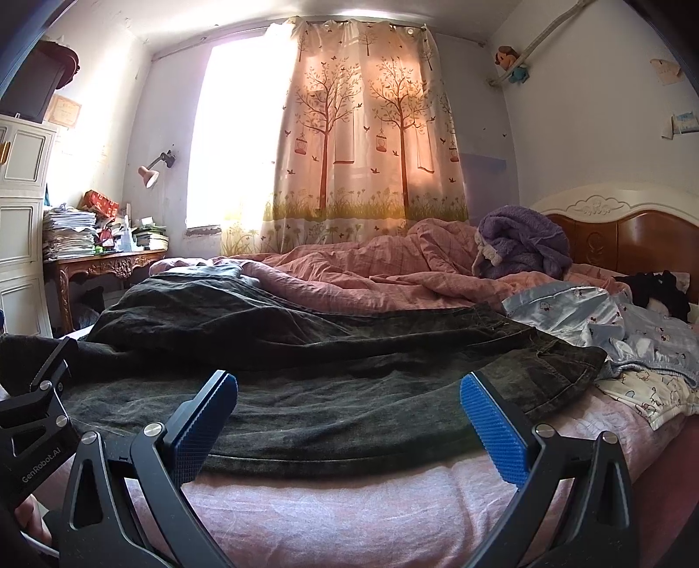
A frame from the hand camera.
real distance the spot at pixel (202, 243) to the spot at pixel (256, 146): 688 mm
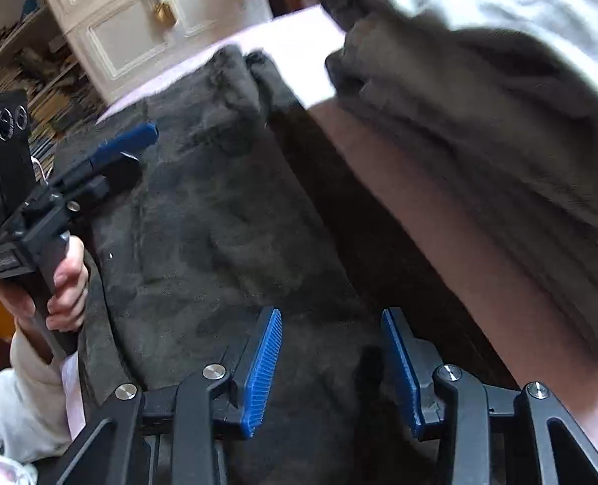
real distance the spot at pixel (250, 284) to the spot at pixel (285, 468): 96 mm
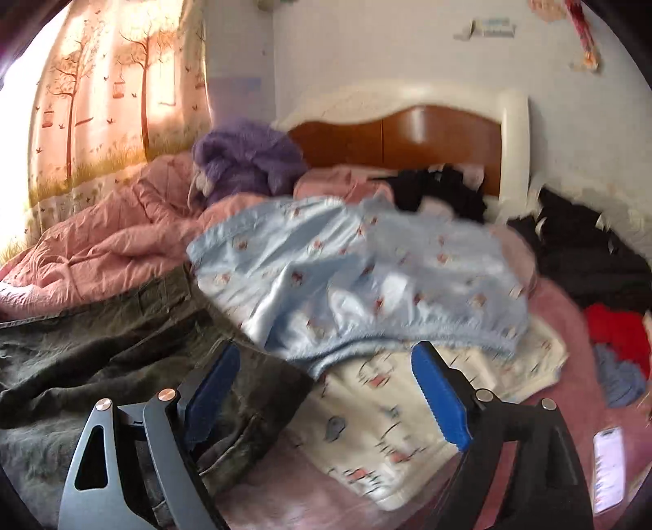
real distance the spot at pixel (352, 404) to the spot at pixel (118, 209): 887 mm
